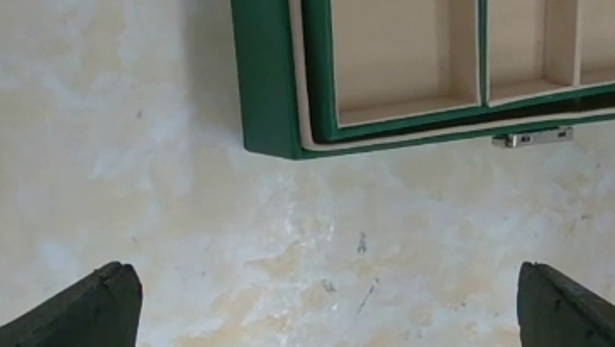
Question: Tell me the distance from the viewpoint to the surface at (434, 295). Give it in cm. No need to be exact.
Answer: 36 cm

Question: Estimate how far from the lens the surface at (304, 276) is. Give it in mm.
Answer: 336 mm

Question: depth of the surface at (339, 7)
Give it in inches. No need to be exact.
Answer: 11 in

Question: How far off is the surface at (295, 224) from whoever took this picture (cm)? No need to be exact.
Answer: 33 cm

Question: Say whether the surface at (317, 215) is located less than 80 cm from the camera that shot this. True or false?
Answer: true

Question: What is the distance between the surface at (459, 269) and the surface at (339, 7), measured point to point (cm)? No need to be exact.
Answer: 16 cm

